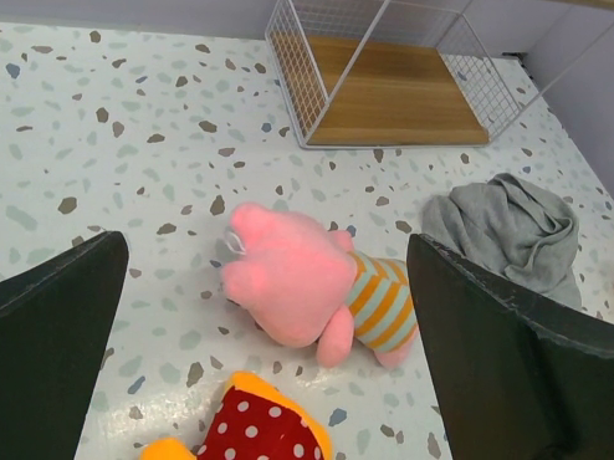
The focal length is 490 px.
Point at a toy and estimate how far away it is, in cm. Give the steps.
Location: (307, 289)
Endpoints: (241, 249), (413, 340)
Apparent size = sqrt((413 - 241)^2 + (340 - 249)^2) = 195 px
Actual size ≈ 16.7 cm
Depth = focal length * actual size / apparent size = 490 * 16.7 / 195 = 42.0 cm
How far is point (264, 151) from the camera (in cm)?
55.6
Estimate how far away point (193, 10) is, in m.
0.618
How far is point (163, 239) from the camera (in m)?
0.453
